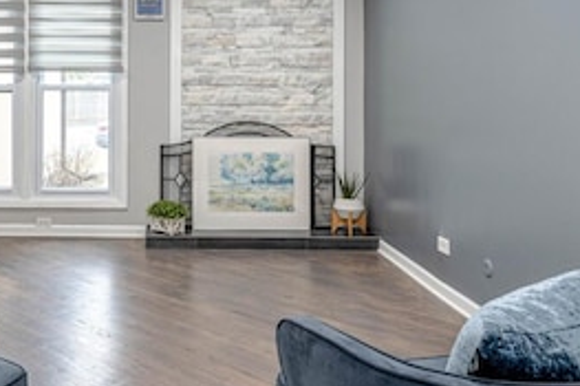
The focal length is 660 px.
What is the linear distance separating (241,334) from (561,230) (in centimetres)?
150

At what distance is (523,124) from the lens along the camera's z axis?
3.35 meters

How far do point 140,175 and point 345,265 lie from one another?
5.84 ft

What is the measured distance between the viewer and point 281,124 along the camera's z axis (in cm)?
562

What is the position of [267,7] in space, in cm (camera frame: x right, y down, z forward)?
(-19, -154, 546)

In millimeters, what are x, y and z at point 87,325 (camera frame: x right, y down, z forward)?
(-1053, 680, 3407)

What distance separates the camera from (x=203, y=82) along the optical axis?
5453 mm

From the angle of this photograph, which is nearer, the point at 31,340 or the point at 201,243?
the point at 31,340

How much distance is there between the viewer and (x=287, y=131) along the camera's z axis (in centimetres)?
564

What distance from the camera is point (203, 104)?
548 centimetres

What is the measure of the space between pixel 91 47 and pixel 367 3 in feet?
7.56

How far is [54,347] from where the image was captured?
3091 mm

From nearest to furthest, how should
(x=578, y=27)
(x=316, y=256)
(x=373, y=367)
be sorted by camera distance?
(x=373, y=367), (x=578, y=27), (x=316, y=256)

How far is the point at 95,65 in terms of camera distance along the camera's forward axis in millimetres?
5280

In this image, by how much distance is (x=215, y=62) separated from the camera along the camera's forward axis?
5.45 metres

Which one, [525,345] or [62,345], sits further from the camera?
[62,345]

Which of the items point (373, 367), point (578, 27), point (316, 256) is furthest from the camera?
point (316, 256)

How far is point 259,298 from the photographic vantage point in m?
4.08

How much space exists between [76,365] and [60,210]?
2735 millimetres

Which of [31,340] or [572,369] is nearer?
[572,369]

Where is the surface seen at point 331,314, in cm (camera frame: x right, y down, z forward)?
(19, 64, 389)

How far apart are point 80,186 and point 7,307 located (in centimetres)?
205

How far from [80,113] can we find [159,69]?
2.57 feet
